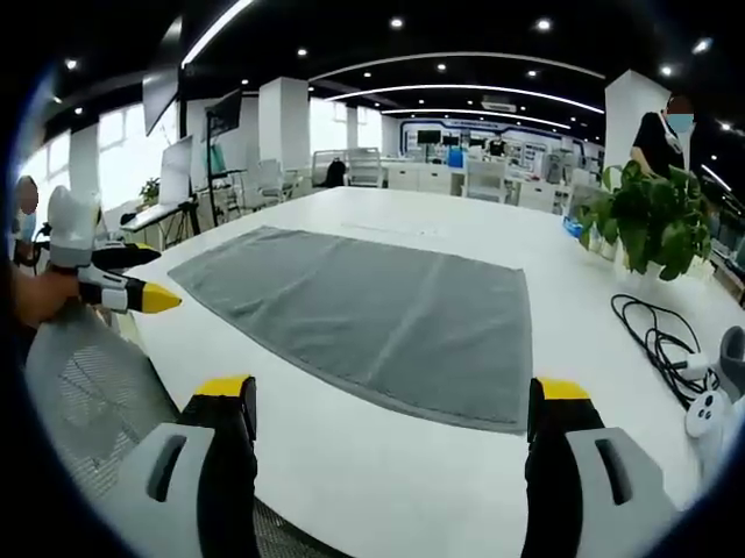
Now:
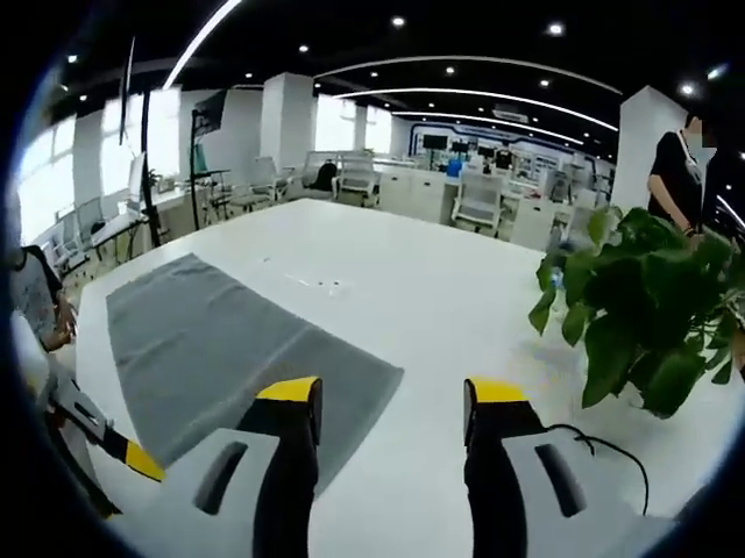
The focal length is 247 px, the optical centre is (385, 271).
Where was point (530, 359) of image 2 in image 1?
[584, 267]
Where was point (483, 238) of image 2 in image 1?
[511, 207]
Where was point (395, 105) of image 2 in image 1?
[385, 104]
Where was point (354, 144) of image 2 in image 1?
[347, 145]
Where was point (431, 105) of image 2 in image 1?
[421, 101]
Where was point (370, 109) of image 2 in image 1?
[360, 110]
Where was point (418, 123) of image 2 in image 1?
[407, 121]
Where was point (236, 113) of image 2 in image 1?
hidden
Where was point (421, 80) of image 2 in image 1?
[413, 78]
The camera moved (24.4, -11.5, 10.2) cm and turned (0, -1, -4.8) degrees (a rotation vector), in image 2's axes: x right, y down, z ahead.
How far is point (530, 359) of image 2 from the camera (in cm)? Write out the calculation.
In image 1: (584, 267)
Lens distortion: too large to triangulate
Depth ≈ 33.6 cm
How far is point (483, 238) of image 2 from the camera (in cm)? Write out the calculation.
In image 1: (511, 207)
Lens distortion: too large to triangulate
Depth ≈ 84.8 cm
